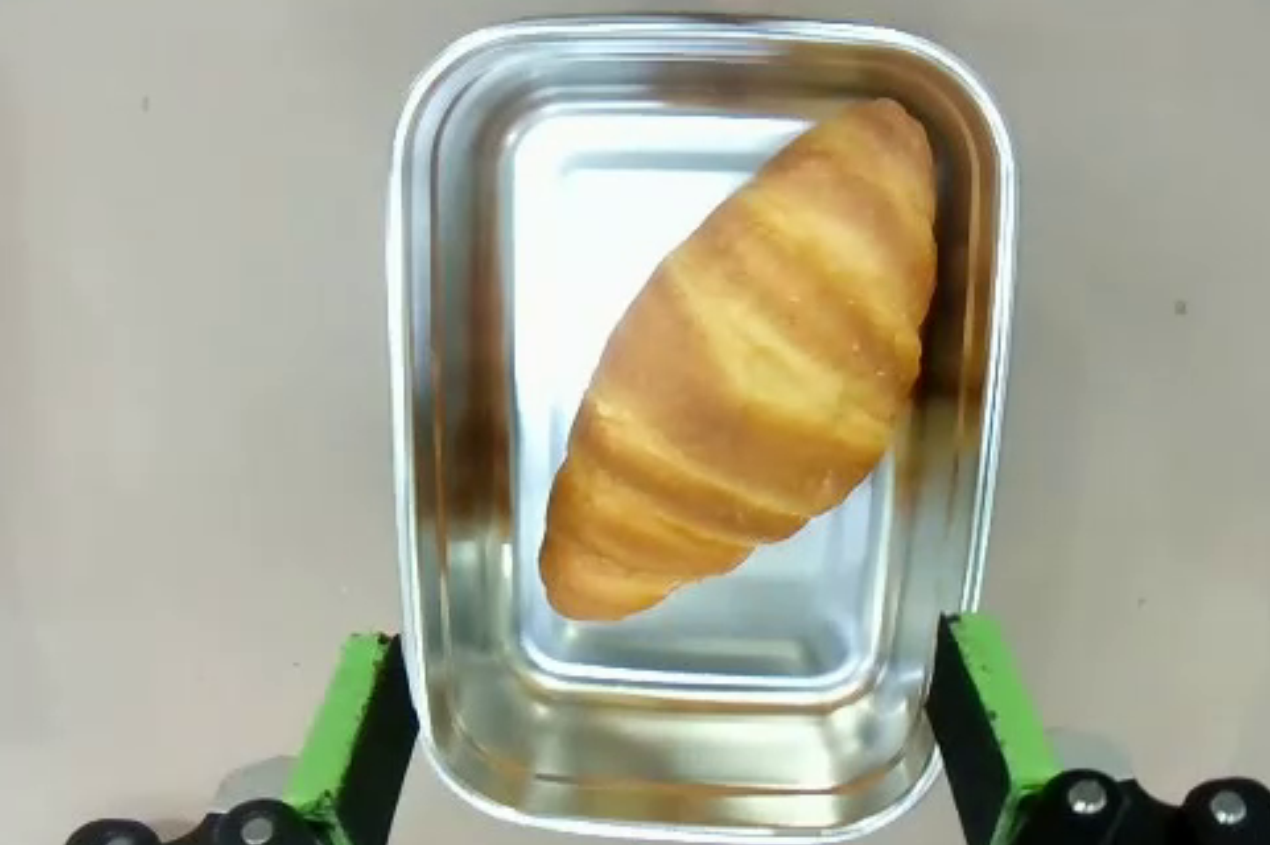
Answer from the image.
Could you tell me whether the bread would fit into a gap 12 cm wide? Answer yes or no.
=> Yes.
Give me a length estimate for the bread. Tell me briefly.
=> Physically, the bread is about 13.1 cm in length.
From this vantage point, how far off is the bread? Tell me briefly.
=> Looking through the camera, the bread is about 19.9 cm away.
